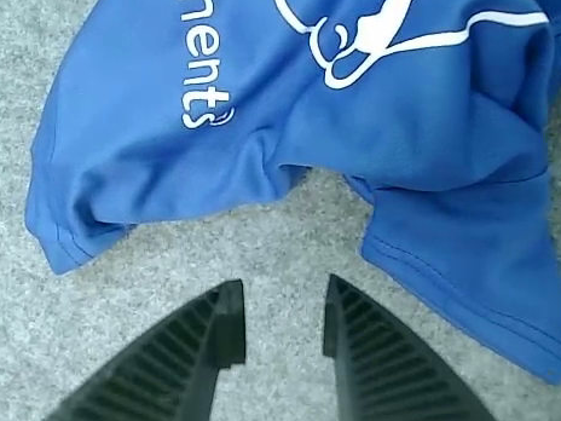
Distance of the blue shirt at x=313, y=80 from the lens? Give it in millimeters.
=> 210 mm
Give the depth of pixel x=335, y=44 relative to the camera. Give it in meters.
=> 0.214 m
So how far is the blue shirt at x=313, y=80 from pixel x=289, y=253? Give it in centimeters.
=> 7.8 cm
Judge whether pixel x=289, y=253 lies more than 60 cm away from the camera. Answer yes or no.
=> no
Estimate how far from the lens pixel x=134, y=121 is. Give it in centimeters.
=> 21.4 cm
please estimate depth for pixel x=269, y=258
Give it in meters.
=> 0.246 m
